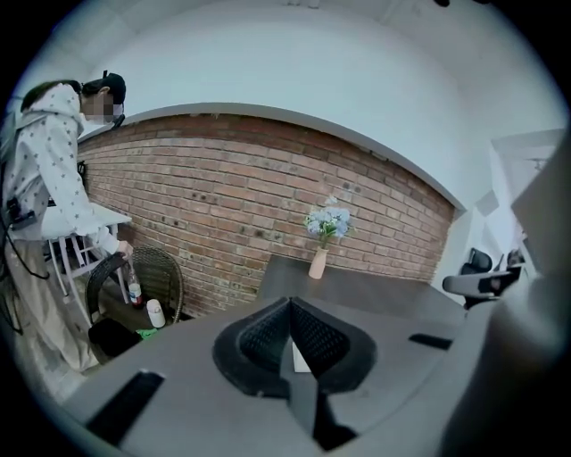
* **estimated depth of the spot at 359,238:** 27.8in
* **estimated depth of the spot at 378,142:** 19.2in
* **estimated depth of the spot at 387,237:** 28.0in
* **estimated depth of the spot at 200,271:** 27.9in
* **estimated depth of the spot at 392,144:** 19.1in
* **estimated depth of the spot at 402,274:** 30.1in
